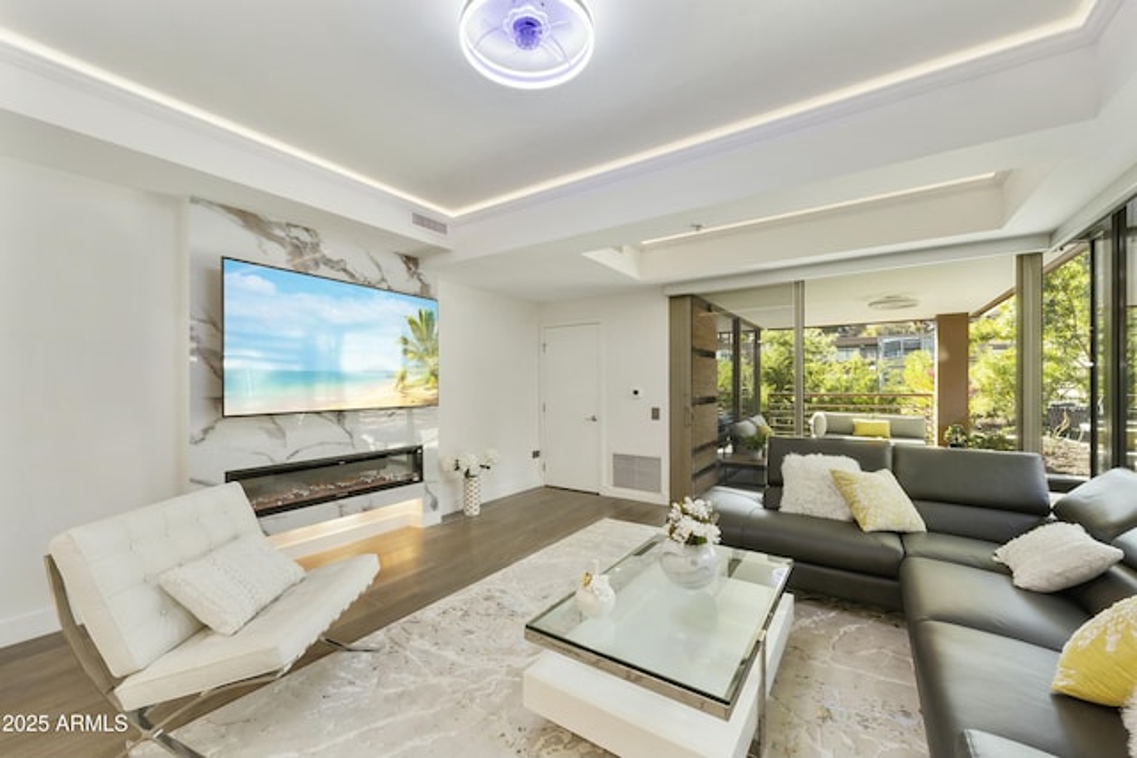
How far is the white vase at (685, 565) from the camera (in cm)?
214.8
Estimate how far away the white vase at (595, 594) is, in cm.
181.3
